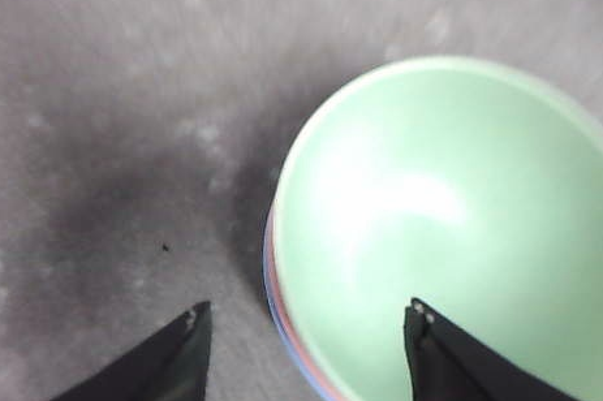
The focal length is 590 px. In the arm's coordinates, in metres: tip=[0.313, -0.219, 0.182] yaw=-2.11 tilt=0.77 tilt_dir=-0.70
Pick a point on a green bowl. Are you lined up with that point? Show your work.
Green bowl: at (469, 240)
Going straight down, the gripper lands at: (258, 388)
Error right in the picture ≈ 0.104 m
Error up in the picture ≈ 0.070 m
Picture right, in the arm's axes = (cos(yaw), sin(yaw)) = (cos(-2.11), sin(-2.11)) = (-0.513, -0.858)
Picture up, in the arm's axes = (-sin(yaw), cos(yaw)) = (0.858, -0.513)
Move = error right × picture right + error up × picture up = 0.104 × (-0.513, -0.858) + 0.070 × (0.858, -0.513) = (0.007, -0.125) m
New position = tip + move = (0.313, -0.219) + (0.007, -0.125) = (0.320, -0.344) m
Length of the move = √(0.007² + (-0.125)²) = 0.125 m
Lined up (within 0.02 m)? 0.125 ≥ 0.02, so no
